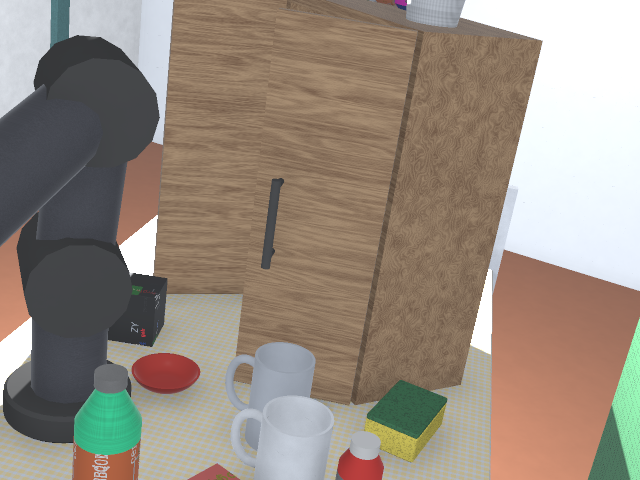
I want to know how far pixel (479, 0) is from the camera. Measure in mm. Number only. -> 3440
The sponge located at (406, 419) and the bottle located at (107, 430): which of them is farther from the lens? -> sponge
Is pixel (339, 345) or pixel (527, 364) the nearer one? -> pixel (339, 345)
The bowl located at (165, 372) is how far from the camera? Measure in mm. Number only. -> 1065
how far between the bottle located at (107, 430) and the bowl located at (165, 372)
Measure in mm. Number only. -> 325
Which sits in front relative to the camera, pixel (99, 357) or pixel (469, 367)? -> pixel (99, 357)
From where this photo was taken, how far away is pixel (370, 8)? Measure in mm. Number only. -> 1045
